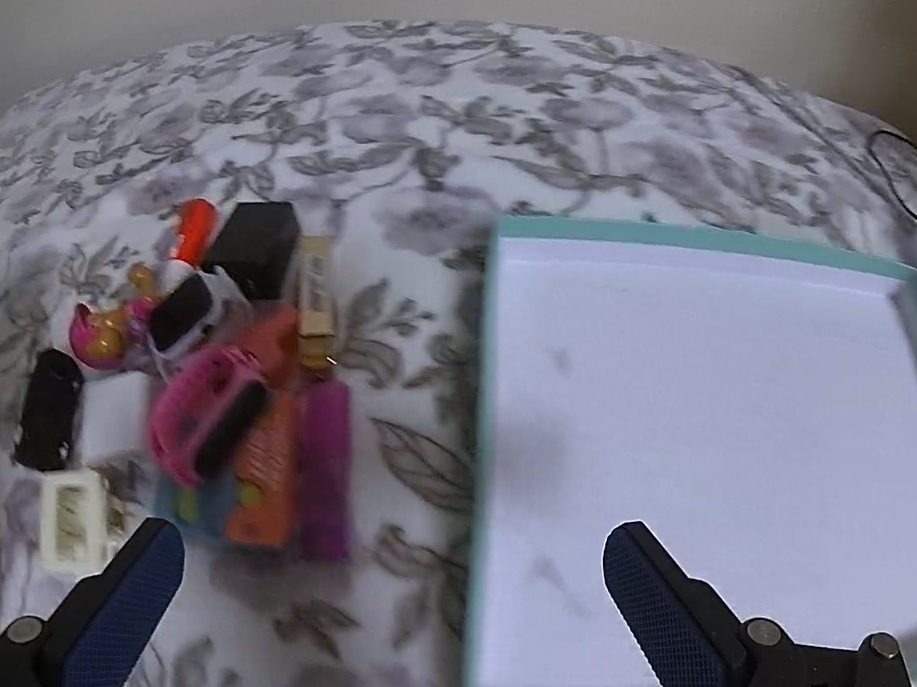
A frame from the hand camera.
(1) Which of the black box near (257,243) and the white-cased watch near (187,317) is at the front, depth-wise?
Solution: the white-cased watch
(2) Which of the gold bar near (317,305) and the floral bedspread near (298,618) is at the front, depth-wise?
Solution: the floral bedspread
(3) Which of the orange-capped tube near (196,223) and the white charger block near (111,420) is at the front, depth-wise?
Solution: the white charger block
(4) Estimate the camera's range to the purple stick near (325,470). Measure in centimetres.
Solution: about 21.2 cm
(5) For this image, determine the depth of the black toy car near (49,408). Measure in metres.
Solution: about 0.239 m
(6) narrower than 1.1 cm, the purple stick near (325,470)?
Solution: no
